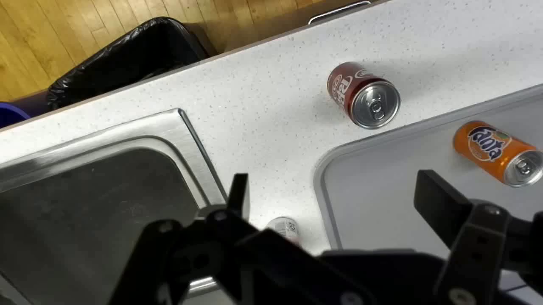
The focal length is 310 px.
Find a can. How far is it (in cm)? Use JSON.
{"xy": [510, 158], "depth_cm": 39.2}
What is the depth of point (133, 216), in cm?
52.5
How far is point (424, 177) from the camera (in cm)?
15.1
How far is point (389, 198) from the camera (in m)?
0.514
